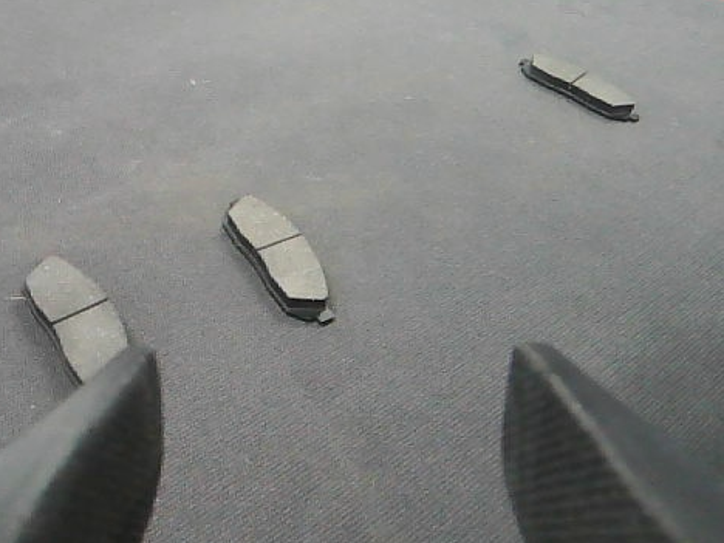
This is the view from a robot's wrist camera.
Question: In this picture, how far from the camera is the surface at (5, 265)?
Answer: 44.8 cm

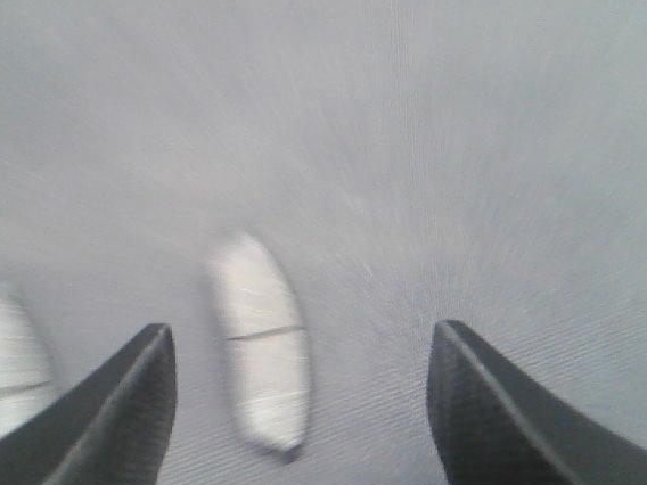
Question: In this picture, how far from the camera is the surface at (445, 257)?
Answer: 31.8 cm

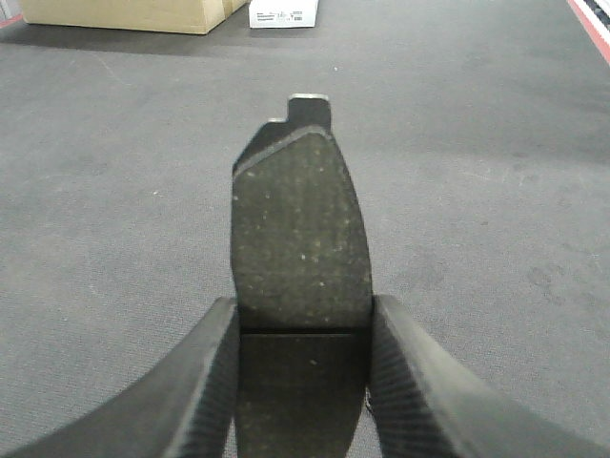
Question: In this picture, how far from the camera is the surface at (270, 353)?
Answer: 11.8 cm

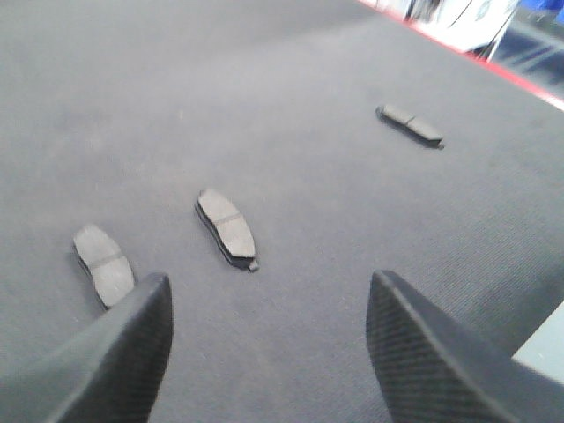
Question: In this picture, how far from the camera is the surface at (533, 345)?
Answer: 42.1 cm

